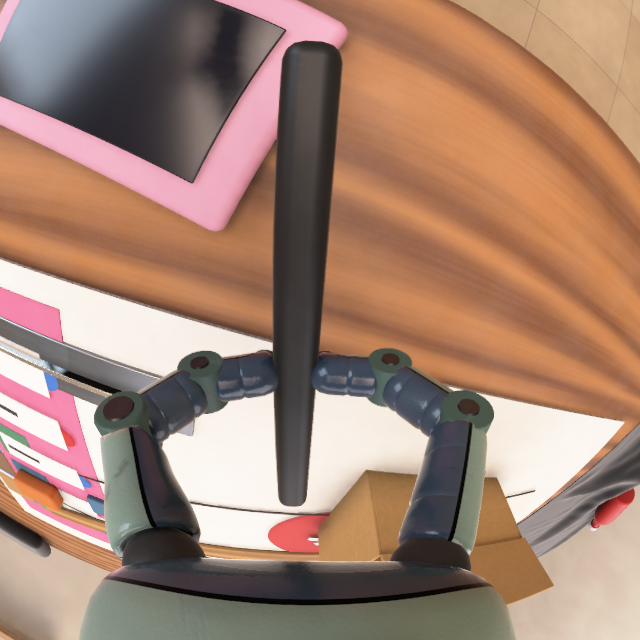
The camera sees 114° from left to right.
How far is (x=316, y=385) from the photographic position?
0.076m

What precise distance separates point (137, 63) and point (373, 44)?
12.0cm

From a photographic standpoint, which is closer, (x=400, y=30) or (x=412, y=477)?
(x=400, y=30)

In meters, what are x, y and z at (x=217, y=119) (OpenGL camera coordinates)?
(-0.048, 0.095, -0.127)

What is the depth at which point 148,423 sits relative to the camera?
0.057 metres

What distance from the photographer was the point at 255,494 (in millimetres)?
299

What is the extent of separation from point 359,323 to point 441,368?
0.077 m

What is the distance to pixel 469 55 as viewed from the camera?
0.399 ft

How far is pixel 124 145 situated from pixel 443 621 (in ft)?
0.640

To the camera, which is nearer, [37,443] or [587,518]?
[37,443]

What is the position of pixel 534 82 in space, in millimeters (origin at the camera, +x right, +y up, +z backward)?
(129, 142, -125)

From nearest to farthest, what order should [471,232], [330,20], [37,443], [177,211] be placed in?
[330,20]
[177,211]
[471,232]
[37,443]

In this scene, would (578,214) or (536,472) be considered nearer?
(578,214)

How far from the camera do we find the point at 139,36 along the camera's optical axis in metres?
0.098

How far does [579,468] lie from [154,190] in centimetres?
60.8

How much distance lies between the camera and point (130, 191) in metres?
0.154

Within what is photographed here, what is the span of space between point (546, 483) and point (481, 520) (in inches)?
7.92

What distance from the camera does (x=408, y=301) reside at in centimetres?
19.8

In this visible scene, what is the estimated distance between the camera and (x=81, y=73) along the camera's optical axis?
0.102m

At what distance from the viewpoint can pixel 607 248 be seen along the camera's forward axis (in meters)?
0.180

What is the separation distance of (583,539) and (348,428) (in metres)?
2.116

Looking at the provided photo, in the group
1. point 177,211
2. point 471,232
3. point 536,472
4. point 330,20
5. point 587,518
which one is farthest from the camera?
point 587,518

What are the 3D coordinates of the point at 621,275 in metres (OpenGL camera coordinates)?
(0.262, 0.039, -0.192)
